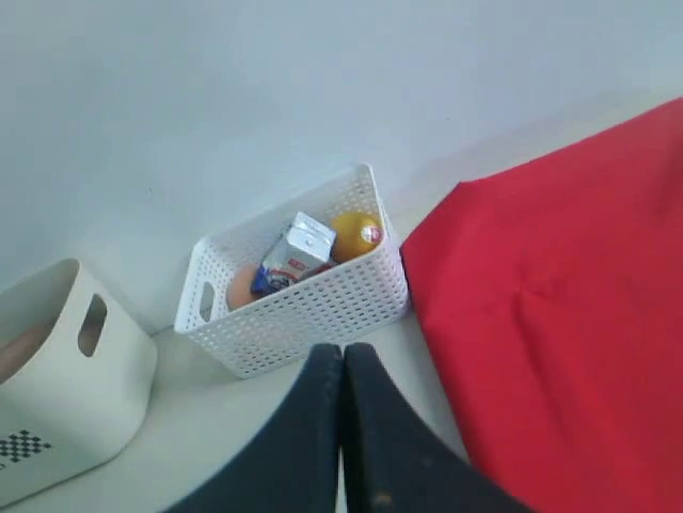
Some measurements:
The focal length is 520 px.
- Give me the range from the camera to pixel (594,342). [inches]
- I'd estimate 14.9 in.
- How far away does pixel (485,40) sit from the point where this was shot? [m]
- Maybe 0.491 m.
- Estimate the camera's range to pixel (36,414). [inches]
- Estimated at 18.4 in.
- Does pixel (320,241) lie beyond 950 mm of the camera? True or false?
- false
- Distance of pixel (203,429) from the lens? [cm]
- Looks like 50.6 cm.
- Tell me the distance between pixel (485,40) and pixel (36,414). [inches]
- Around 20.7 in, point to point.
